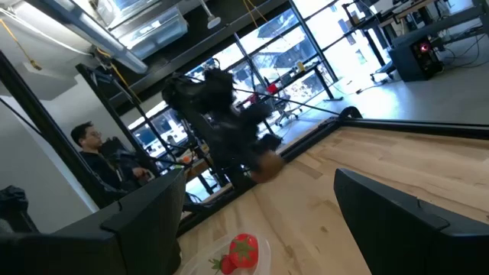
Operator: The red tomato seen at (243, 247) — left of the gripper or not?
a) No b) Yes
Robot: b
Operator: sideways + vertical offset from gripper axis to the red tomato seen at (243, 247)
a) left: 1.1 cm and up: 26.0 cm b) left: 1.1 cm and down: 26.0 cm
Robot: b
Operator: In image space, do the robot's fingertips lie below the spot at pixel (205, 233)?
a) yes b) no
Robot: b
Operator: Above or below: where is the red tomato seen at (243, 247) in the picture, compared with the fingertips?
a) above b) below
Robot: b
